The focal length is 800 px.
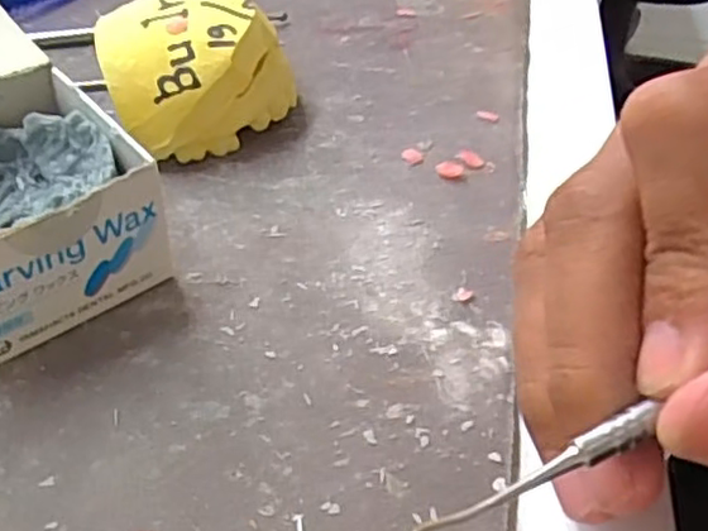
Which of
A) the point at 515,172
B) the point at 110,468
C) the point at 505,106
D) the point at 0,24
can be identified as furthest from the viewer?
the point at 505,106

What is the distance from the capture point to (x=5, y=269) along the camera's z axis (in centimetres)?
15.6

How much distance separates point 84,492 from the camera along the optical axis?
150 millimetres

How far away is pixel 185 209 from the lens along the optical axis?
21.4 cm

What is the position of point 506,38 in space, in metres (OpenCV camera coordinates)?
(0.053, -0.080, 0.293)

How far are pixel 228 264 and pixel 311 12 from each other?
143 mm

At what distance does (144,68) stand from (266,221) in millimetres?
54

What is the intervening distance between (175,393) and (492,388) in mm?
69

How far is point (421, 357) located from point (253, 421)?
0.136ft

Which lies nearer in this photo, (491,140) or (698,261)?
(698,261)

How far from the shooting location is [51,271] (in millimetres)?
165

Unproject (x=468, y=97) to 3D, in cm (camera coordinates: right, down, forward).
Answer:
(3.6, -5.4, 26.5)

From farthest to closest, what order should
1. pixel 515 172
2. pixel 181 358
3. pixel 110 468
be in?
pixel 515 172
pixel 181 358
pixel 110 468

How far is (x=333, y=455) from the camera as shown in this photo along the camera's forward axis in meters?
0.16

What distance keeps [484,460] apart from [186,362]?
0.220ft

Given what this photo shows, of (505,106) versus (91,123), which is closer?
(91,123)

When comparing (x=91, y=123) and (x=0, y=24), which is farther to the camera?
(x=0, y=24)

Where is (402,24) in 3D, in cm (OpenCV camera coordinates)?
(1.7, -8.8, 29.9)

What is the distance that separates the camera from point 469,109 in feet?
0.85

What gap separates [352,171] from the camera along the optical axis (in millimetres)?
232

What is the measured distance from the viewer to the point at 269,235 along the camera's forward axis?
8.22 inches

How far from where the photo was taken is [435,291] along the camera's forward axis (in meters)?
0.20

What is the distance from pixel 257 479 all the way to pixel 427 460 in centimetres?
3.5
